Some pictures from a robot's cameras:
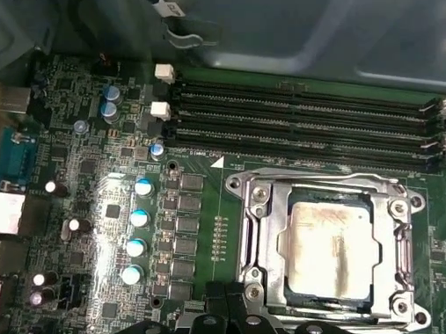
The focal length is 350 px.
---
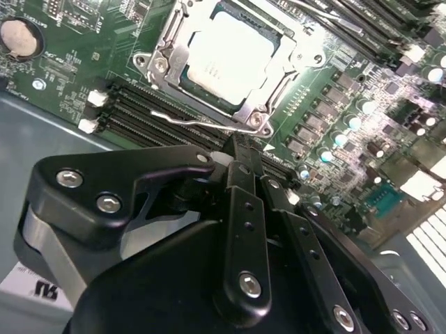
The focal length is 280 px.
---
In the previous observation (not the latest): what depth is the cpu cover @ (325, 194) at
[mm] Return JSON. {"value_mm": 179}
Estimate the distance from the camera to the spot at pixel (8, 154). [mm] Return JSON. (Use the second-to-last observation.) {"value_mm": 161}
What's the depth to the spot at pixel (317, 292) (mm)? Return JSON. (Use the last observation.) {"value_mm": 69}
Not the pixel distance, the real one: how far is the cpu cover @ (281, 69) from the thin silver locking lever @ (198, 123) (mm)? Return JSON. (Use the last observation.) {"value_mm": 64}
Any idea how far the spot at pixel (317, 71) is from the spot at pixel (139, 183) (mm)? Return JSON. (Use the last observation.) {"value_mm": 138}
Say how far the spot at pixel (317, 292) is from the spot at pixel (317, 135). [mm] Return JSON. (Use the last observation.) {"value_mm": 141}
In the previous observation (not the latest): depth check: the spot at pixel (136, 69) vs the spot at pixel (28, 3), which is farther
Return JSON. {"value": "spot at pixel (136, 69)"}
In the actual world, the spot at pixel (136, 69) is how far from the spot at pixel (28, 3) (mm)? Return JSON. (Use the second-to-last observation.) {"value_mm": 67}
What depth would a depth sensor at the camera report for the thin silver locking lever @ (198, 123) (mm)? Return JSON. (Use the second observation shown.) {"value_mm": 188}
